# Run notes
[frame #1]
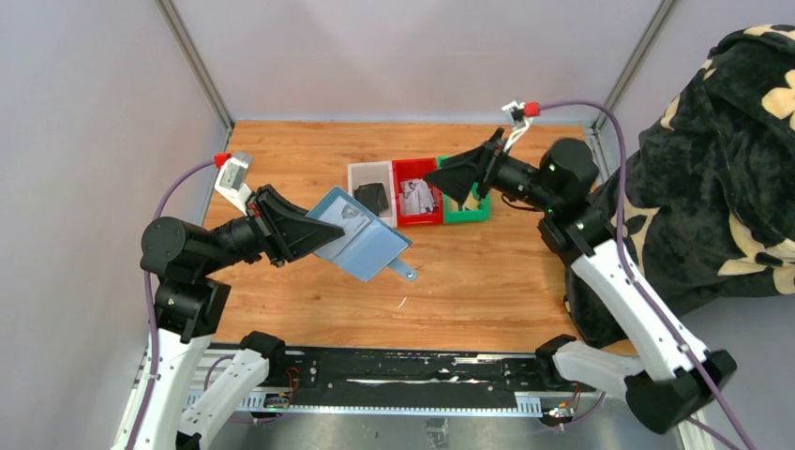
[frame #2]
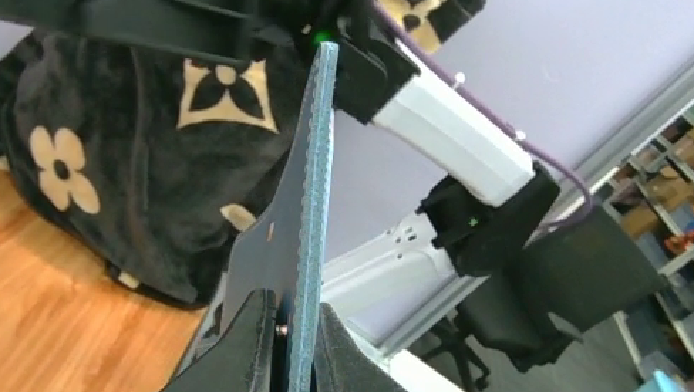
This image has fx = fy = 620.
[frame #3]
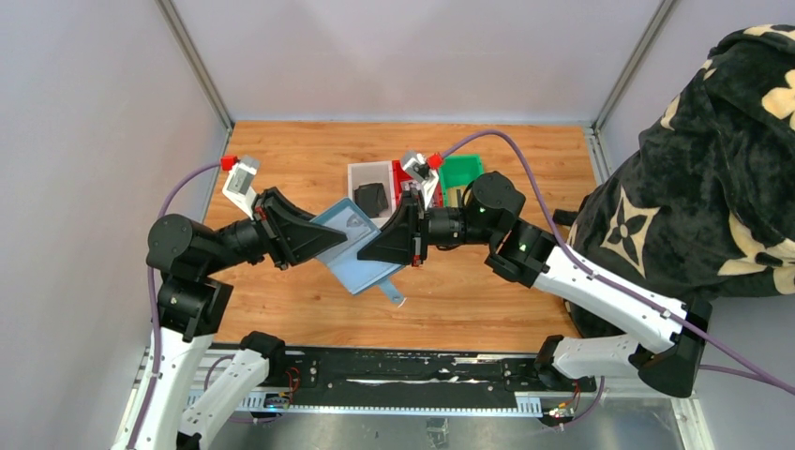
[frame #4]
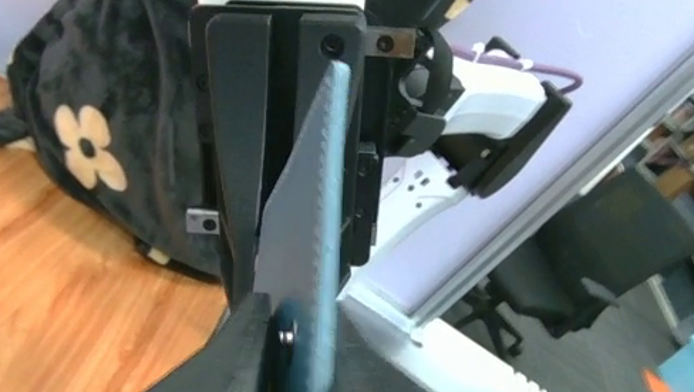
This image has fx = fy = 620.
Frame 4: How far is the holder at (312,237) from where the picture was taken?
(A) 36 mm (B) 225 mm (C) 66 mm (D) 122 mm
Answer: (D)
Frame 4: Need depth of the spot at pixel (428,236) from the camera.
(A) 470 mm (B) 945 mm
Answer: (B)
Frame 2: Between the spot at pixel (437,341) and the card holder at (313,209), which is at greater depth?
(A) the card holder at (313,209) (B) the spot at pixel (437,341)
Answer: (B)
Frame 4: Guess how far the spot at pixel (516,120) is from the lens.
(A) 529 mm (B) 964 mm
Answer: (A)
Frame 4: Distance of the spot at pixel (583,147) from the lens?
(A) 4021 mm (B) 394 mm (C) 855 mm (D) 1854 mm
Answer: (C)
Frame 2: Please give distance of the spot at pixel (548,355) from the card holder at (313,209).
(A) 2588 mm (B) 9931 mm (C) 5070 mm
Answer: (A)
